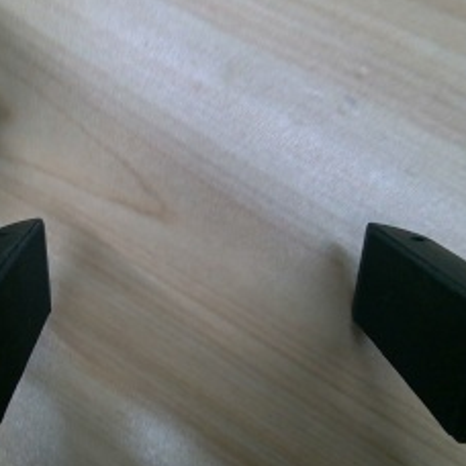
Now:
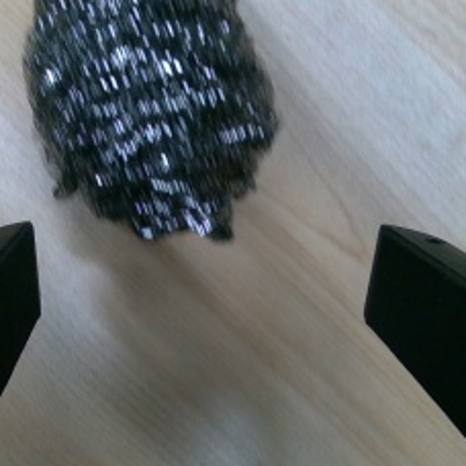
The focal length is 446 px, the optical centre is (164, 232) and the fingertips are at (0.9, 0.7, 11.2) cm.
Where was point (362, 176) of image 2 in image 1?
[141, 131]
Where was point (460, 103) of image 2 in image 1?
[219, 39]
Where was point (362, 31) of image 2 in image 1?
out of view
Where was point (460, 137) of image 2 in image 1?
[231, 71]
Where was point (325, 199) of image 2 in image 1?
[107, 162]
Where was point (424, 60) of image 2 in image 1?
[169, 9]
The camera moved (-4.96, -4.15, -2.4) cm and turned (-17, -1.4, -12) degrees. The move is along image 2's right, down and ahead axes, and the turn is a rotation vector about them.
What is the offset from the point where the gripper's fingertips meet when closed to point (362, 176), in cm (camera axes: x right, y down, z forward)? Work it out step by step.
Match in image 1: (141, 131)
Lens distortion: small
Without the rotation = (141, 131) rotated by (17, 1.4, 12) degrees = (189, -24)
Disparity in y = -24 − 176 = -200 px
Pixels from centre = -24 − 232 = -256 px
Depth = (focal length × move down − pixels from centre × move ahead) / disparity = (446 × (-4.15) − (-256) × (-2.4)) / (-200) = (-1850.9 − 614.4) / (-200) = -2465.3 / (-200) = 12.3 cm
Right of the camera = (x − centre x) × depth / focal length = (362 − 164) × 12.3 / 446 = 5.5 cm
Down from the camera = (y − centre y) × depth / focal length = (176 − 232) × 12.3 / 446 = -1.5 cm
Offset = (right, down, depth) − fingertips = (5.5, -1.5, 12.3) − (0.9, 0.7, 11.2) = (4.6, -2.2, 1.1) cm
Would the fingertips close on that exact spot? no
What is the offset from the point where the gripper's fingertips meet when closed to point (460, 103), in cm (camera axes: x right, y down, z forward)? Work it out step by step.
Match in image 1: (219, 39)
Lens distortion: small
Without the rotation = (219, 39) rotated by (17, 1.4, 12) degrees = (305, -126)
Disparity in y = -126 − 103 = -229 px
Pixels from centre = -126 − 232 = -358 px
Depth = (focal length × move down − pixels from centre × move ahead) / disparity = (446 × (-4.15) − (-358) × (-2.4)) / (-229) = (-1850.9 − 859.2) / (-229) = -2710.1 / (-229) = 11.8 cm
Right of the camera = (x − centre x) × depth / focal length = (460 − 164) × 11.8 / 446 = 7.8 cm
Down from the camera = (y − centre y) × depth / focal length = (103 − 232) × 11.8 / 446 = -3.4 cm
Offset = (right, down, depth) − fingertips = (7.8, -3.4, 11.8) − (0.9, 0.7, 11.2) = (6.9, -4.1, 0.6) cm
Would the fingertips close on that exact spot? no
